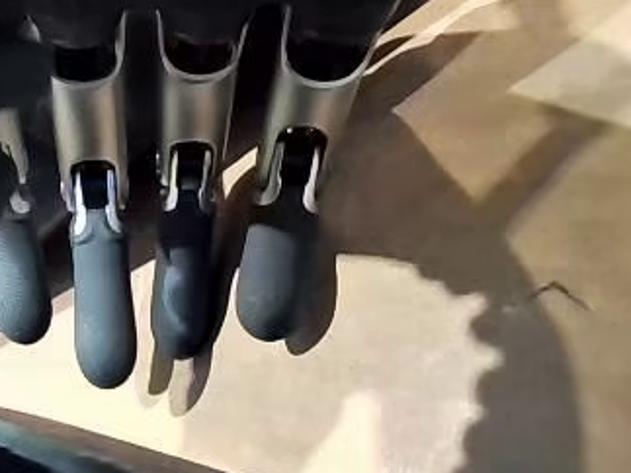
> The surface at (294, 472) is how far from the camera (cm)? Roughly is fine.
Roughly 10 cm from the viewpoint.
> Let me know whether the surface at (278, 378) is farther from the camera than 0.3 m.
nope
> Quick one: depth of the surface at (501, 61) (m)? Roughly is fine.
Estimated at 0.12 m.
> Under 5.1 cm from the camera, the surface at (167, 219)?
nope
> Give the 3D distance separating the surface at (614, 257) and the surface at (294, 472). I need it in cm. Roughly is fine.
Around 6 cm, point to point.
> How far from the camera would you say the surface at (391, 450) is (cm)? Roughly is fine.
The camera is 9 cm from the surface at (391, 450).
